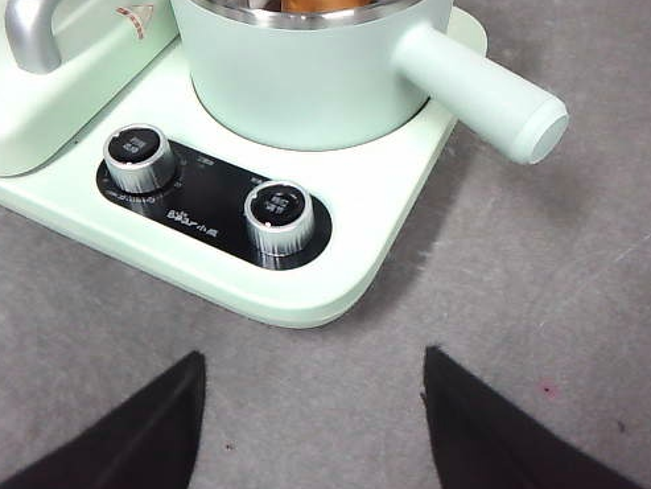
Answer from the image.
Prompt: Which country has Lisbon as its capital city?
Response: Lisbon is the capital city of Portugal.

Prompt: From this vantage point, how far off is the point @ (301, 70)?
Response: ~0.28 metres

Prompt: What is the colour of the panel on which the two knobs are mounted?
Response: Black

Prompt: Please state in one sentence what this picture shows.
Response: The picture shows a pale green kitchen appliance with two control knobs and a matching pot on top, resting on a grey surface.

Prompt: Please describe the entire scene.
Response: A pale green countertop appliance with two silver-rimmed knobs on a black panel stands on a mottled grey surface. A pot with a thick handle sits on it and contains something orange-brown, while another pale green part with a silver handle is visible at the left. Two dark, blurred gripper fingers extend into view from the bottom edge.

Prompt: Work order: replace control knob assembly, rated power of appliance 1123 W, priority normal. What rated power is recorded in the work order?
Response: The recorded rated power is 1123 W.

